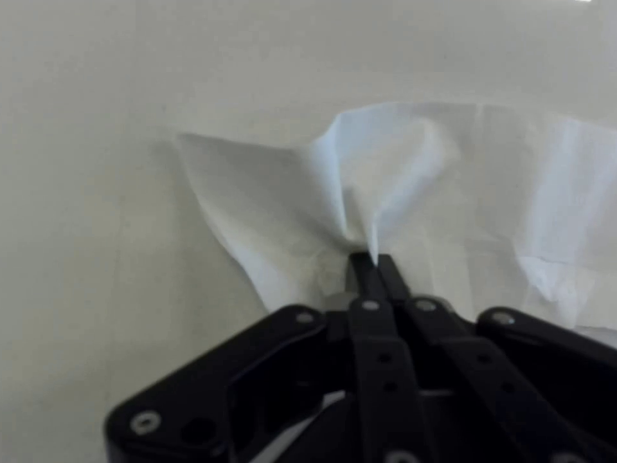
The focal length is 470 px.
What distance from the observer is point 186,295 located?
156 millimetres

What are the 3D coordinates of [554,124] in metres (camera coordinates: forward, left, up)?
(0.174, -0.087, 0.038)

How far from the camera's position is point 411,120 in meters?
0.163

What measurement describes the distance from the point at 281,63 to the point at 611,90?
5.34 inches

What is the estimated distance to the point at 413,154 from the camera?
0.163m

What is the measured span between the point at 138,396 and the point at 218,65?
0.341ft

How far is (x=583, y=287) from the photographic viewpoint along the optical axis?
179mm

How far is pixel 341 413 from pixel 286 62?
0.371ft

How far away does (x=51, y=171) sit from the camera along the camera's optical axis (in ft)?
0.454

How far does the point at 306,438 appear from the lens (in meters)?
0.085

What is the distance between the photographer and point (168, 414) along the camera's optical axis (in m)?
0.086

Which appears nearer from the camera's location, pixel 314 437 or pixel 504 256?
pixel 314 437

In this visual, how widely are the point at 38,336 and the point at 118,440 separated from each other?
0.083m

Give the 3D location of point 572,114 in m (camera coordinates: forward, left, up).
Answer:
(0.189, -0.102, 0.046)

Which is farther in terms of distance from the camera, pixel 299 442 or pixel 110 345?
pixel 110 345

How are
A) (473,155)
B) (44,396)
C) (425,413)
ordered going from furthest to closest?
1. (473,155)
2. (44,396)
3. (425,413)

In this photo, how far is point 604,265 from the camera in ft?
0.599
